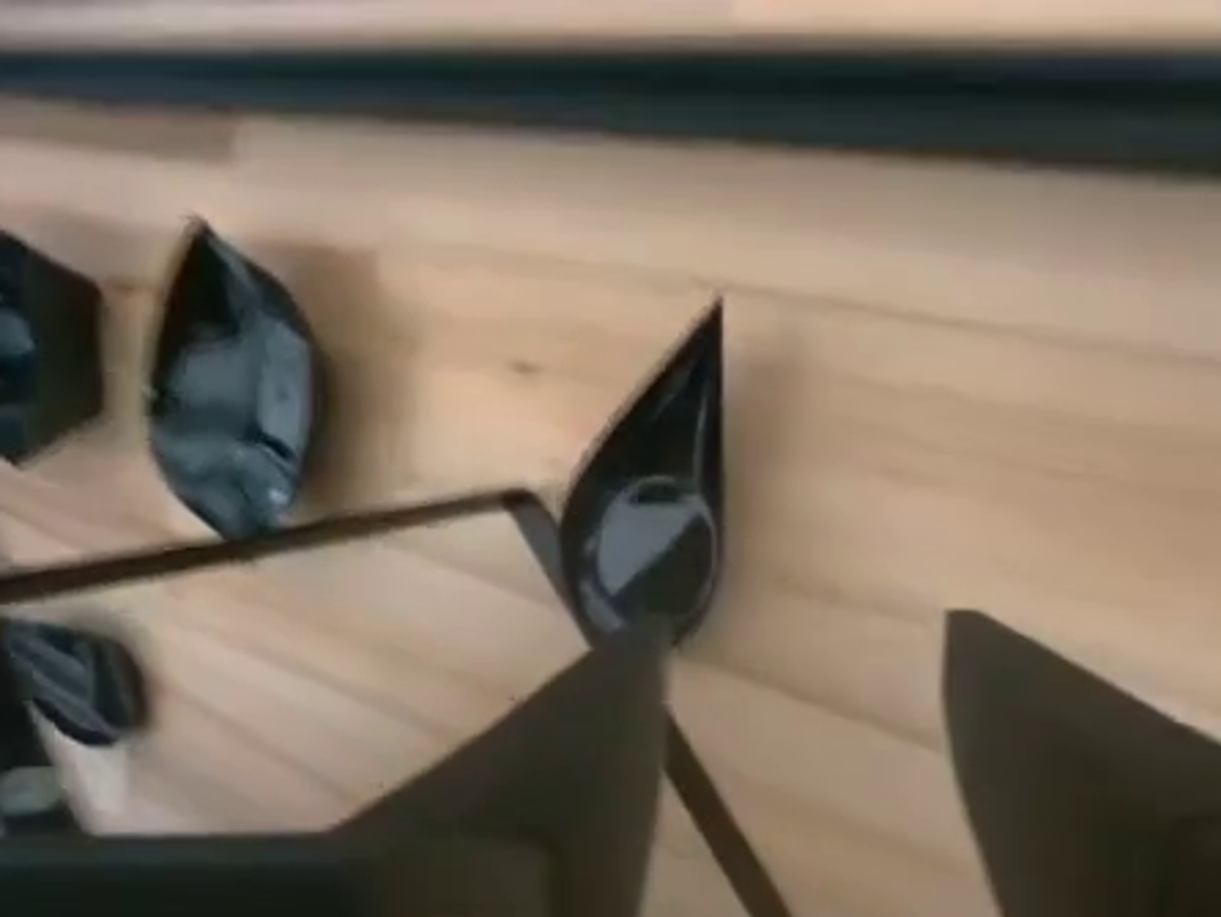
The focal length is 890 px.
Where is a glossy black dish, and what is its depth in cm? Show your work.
Pixel: (236, 359)
Endpoints: (212, 527), (255, 265)
Apparent span = sqrt((255 - 212)^2 + (527 - 265)^2) = 266 px
True span: about 8.7 cm
Distance from the camera = focal length * true span / apparent span = 890 * 8.7 / 266 = 29.1 cm
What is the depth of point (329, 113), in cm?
28.1
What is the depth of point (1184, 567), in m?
0.187
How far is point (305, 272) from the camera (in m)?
0.299
